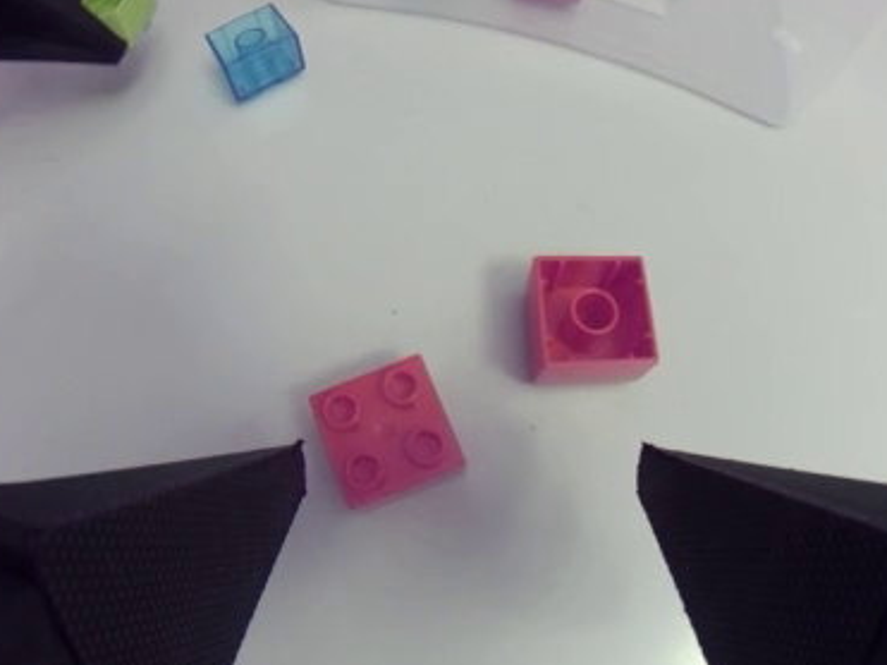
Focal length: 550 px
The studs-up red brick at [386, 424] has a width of 3.2 cm.
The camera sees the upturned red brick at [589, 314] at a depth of 15.0 cm.
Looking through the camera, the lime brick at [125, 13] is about 15.3 cm away.
